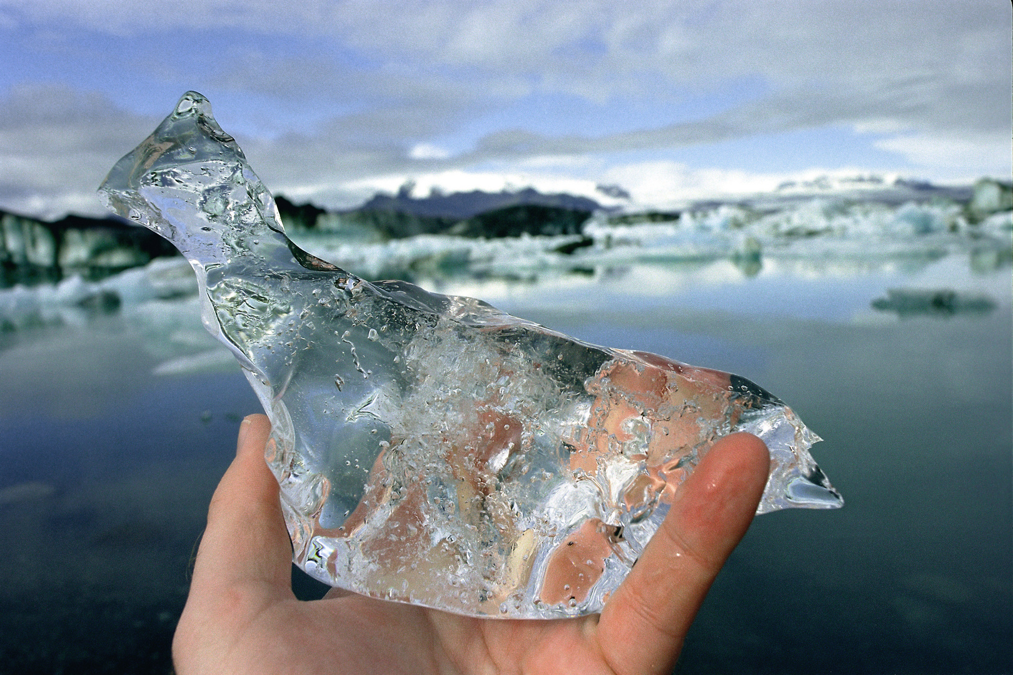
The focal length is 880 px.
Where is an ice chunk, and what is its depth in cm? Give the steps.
Position in the image: (439, 411)
Edge pixels: (100, 188), (830, 507)
Span in pixels = sqrt((830 - 100)^2 + (507 - 188)^2) = 797 px
Actual span ≈ 24.0 cm
Distance from the camera = focal length * actual span / span in pixels = 880 * 24.0 / 797 = 26.5 cm
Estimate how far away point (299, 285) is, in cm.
26.8
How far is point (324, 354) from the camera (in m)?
0.265
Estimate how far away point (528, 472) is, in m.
0.263
